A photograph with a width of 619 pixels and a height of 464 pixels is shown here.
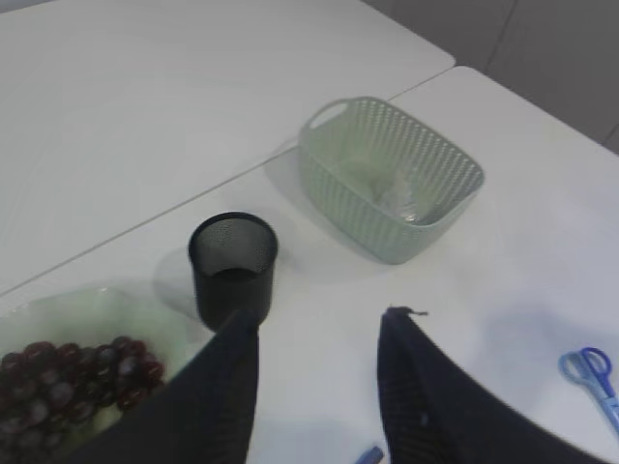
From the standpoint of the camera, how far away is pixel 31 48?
0.79 meters

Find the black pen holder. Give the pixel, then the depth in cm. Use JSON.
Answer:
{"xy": [233, 265], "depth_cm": 52.8}

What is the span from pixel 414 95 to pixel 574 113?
65.8 cm

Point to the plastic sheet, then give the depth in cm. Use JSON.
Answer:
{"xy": [401, 198], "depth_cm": 61.8}

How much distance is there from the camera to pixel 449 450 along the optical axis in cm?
6.6

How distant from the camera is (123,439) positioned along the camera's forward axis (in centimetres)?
6.7

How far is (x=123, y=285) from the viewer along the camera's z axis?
51.9 cm

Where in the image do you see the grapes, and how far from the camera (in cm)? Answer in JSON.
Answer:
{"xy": [68, 377], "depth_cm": 37.5}

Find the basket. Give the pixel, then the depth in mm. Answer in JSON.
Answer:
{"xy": [388, 246], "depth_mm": 542}

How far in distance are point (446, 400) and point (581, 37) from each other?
129.8 centimetres

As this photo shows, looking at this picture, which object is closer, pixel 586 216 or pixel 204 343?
pixel 204 343

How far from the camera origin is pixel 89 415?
37.9 cm

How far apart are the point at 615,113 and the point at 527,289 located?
836 mm

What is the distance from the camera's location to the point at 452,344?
0.52 metres

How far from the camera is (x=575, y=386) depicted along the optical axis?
1.632 ft

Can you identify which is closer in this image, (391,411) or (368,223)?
(391,411)

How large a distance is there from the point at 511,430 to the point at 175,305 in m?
0.48

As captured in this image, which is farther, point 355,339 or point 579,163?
point 579,163

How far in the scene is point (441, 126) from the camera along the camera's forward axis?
0.76 meters

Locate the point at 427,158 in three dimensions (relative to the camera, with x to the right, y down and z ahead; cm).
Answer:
(15.5, -7.7, 62.6)

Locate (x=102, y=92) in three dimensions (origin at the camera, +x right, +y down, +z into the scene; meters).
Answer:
(-0.318, -0.190, 0.733)
